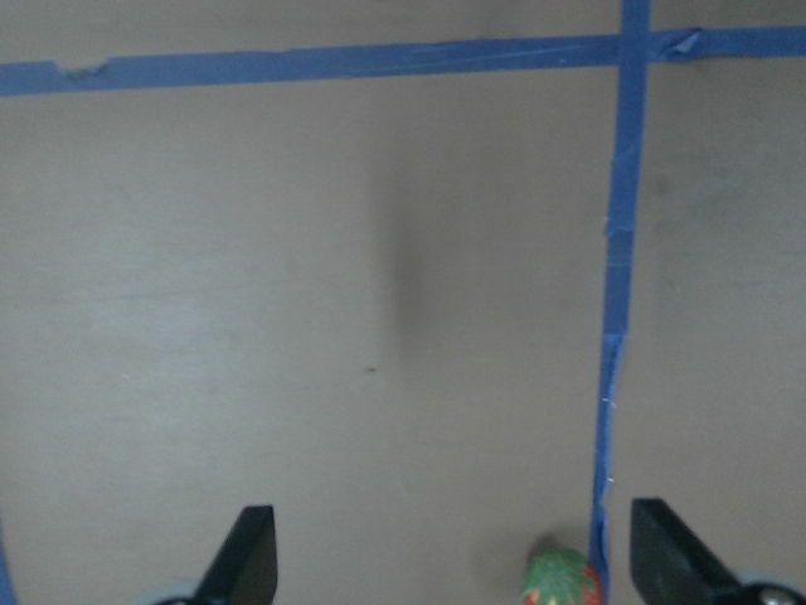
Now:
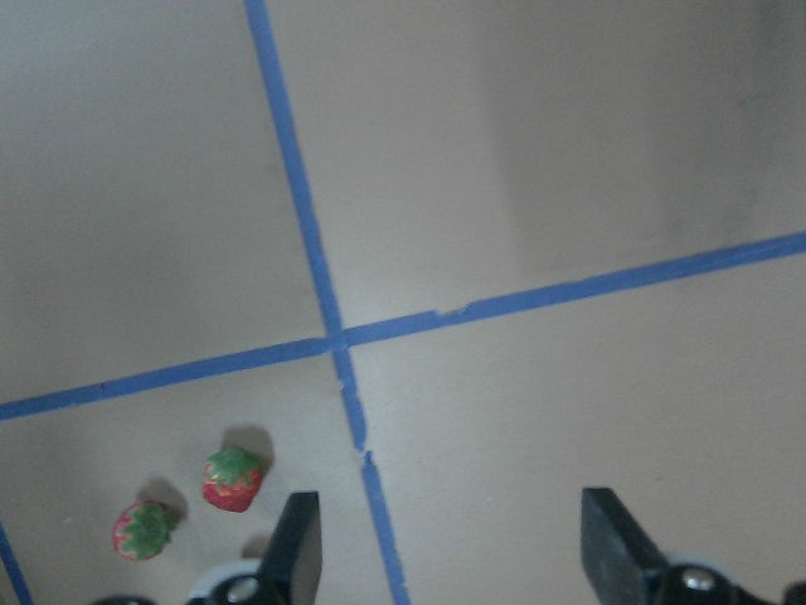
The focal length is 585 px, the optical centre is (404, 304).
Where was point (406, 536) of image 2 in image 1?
out of view
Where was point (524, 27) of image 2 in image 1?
out of view
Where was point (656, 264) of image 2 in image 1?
[392, 46]
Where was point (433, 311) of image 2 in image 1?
[50, 64]
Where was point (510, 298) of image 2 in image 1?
[174, 61]
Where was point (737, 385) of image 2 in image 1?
[483, 246]
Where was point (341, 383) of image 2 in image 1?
out of view
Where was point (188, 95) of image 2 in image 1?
out of view
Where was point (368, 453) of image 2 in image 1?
out of view
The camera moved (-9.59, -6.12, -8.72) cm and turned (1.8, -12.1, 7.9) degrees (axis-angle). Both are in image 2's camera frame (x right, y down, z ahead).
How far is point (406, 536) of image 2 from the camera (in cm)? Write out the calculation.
Same point in image 1: out of view, so can't triangulate
Depth ≈ 32.8 cm
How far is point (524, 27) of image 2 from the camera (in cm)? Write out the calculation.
Same point in image 1: out of view, so can't triangulate
Depth ≈ 26.3 cm
